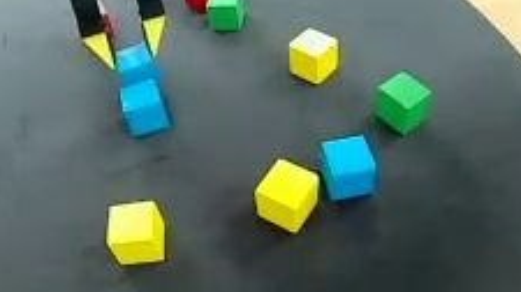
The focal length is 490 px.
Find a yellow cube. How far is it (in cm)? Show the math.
Position in the image: (288, 186)
Opposite edges: (273, 223), (301, 167)
Span in the image = sqrt((301 - 273)^2 + (223 - 167)^2) = 63 px
Physical span: about 4.0 cm
Depth = focal length * physical span / span in the image = 490 * 4.0 / 63 = 31.1 cm
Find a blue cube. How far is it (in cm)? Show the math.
Position in the image: (350, 170)
Opposite edges: (345, 138), (353, 197)
Span in the image = sqrt((353 - 345)^2 + (197 - 138)^2) = 60 px
Physical span: about 4.0 cm
Depth = focal length * physical span / span in the image = 490 * 4.0 / 60 = 32.7 cm
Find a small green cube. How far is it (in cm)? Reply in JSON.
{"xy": [401, 105], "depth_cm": 33.0}
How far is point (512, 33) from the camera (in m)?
1.421
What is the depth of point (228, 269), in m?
0.314
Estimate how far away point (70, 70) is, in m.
0.470
